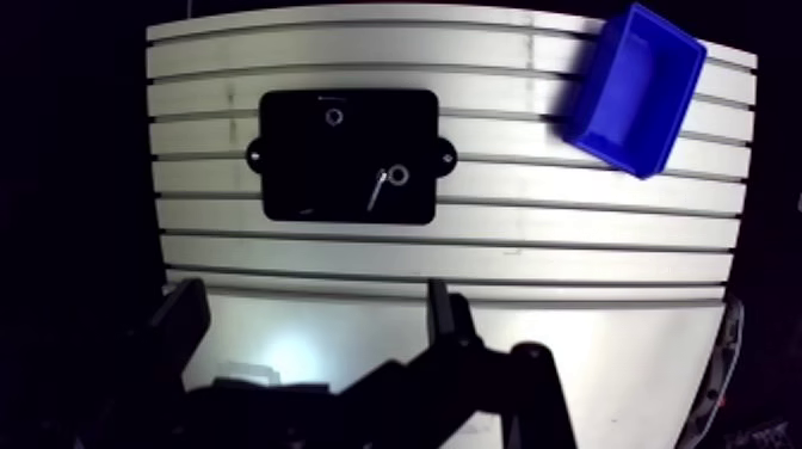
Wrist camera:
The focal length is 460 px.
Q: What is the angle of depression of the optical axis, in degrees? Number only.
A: 75
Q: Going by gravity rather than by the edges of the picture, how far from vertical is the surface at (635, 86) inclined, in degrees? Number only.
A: 89
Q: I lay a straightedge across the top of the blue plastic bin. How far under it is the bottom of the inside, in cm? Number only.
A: 7.3
